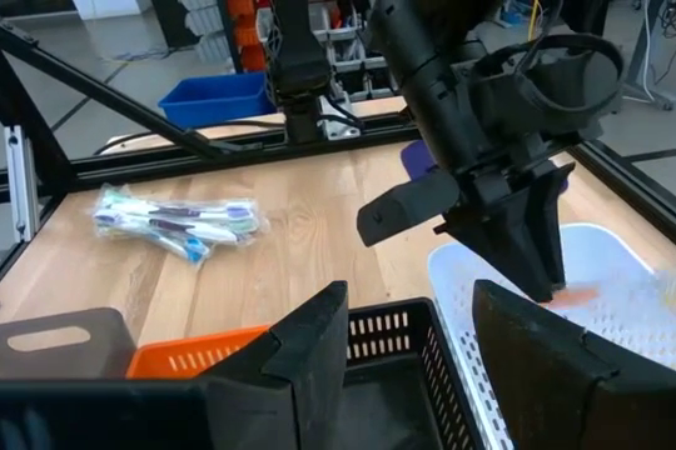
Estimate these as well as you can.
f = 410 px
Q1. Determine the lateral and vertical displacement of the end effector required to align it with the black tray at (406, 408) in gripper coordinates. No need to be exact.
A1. Right by 2 cm / down by 17 cm

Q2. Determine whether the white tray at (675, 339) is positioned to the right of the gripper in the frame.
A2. Yes

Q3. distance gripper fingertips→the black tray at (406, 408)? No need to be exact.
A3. 22 cm

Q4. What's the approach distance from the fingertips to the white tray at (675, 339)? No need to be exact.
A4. 12 cm

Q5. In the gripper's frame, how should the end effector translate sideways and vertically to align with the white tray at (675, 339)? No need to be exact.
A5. Right by 18 cm / down by 10 cm

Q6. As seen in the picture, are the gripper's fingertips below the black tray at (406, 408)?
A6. No

